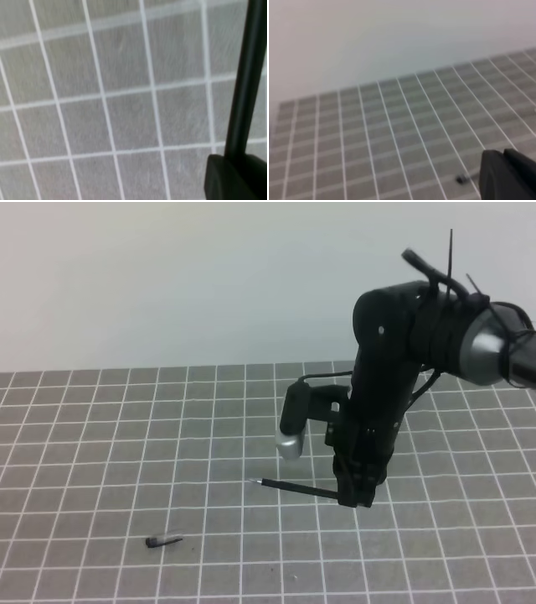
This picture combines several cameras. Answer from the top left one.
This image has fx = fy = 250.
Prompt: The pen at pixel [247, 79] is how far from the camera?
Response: 8.7 cm

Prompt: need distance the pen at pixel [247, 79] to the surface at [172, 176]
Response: 13.7 cm

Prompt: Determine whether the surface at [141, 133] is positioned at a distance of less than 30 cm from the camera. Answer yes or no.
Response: yes

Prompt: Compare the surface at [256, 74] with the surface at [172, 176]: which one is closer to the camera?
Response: the surface at [256, 74]

